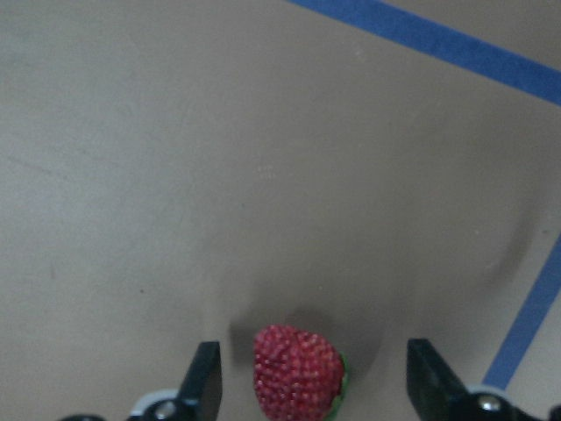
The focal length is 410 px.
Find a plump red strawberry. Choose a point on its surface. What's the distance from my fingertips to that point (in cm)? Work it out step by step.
Where the fingertips would meet: at (312, 358), depth ≈ 16.0 cm
Plump red strawberry: at (299, 374), depth ≈ 12.8 cm
Ahead = object depth − fingertip depth = 12.8 − 16.0 = -3.2 cm
Right of the fingertips ≈ -0.7 cm
Down from the fingertips ≈ -0.7 cm
Total distance = √(ahead² + right² + down²) = √((-3.2)² + (-0.7)² + (-0.7)²) = 3.3 cm
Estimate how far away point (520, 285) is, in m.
0.15
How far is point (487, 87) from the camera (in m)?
0.13
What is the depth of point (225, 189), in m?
0.14
